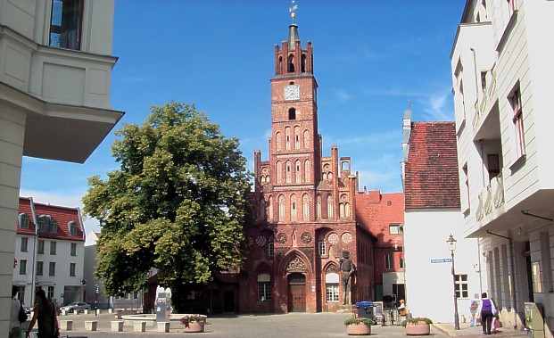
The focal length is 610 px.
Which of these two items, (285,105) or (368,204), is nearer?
(285,105)

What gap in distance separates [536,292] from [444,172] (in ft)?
53.1

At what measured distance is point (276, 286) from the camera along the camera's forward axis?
5525 centimetres

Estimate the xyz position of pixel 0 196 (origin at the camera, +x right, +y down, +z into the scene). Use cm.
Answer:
(-409, 41, 897)

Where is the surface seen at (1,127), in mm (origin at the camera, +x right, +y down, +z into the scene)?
(-4122, -614, 9078)

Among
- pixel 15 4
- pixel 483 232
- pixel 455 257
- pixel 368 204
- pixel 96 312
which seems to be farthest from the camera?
pixel 368 204

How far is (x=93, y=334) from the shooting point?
26766 millimetres

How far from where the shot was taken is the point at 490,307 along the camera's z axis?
770 inches

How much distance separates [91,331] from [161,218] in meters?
13.2

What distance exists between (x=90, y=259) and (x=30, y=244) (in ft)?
43.1

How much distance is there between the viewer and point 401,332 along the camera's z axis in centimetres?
2669

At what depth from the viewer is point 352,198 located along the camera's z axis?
5562cm

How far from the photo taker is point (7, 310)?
9141 millimetres

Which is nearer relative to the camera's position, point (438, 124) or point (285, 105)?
point (438, 124)

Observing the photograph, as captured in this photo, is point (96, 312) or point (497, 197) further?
point (96, 312)

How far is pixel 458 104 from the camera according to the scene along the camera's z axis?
2345cm

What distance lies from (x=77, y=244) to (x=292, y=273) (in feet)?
83.1

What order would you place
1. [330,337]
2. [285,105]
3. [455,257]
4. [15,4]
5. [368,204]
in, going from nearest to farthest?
[15,4] → [330,337] → [455,257] → [285,105] → [368,204]

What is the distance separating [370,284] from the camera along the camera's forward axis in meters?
66.1

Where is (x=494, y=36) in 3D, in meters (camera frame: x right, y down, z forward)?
(5.75, -3.51, 16.05)

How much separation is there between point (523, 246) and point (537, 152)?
8.53 metres

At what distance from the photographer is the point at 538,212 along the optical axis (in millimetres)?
14586

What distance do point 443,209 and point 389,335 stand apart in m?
9.45
